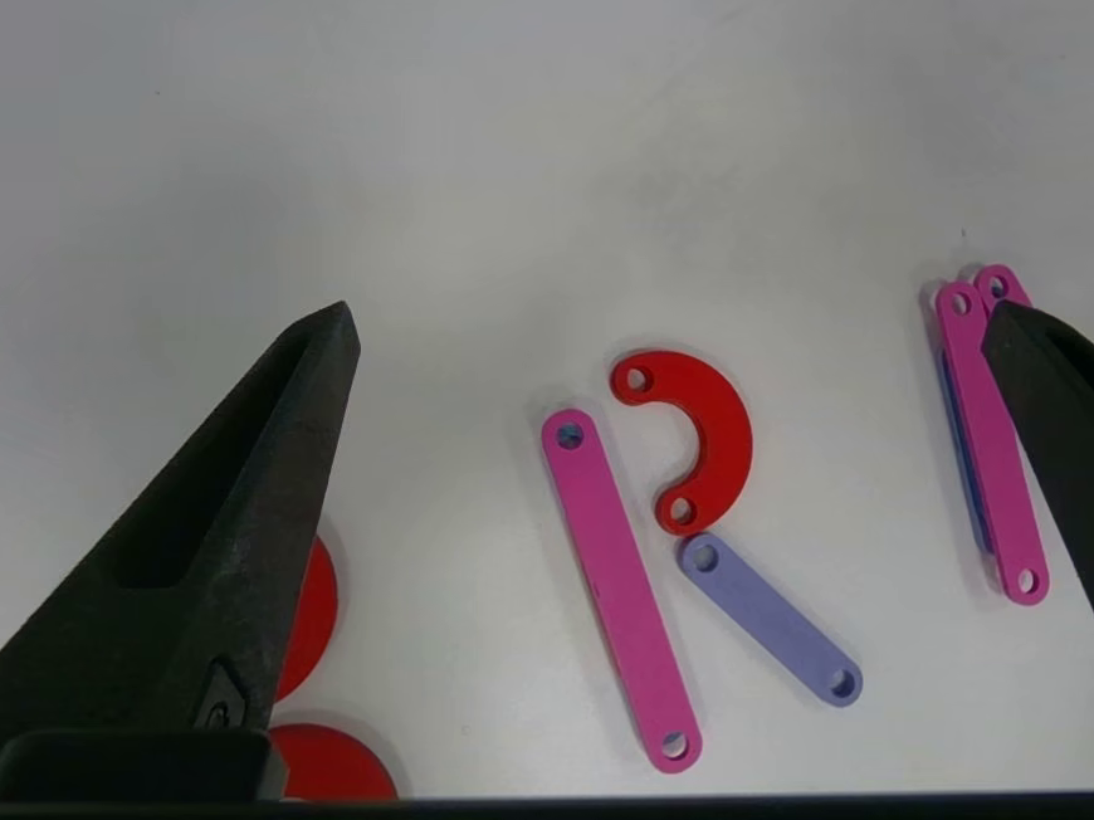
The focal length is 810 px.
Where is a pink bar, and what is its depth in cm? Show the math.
Location: (580, 469)
Opposite edges: (560, 411), (681, 771)
Apparent size = √((681 − 560)² + (771 − 411)²) = 380 px
True size ≈ 13.2 cm
Depth = focal length × true size ÷ apparent size = 810 × 13.2 ÷ 380 = 28.1 cm
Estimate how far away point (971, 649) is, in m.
0.32
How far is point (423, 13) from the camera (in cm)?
30.7
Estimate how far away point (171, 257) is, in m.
0.28
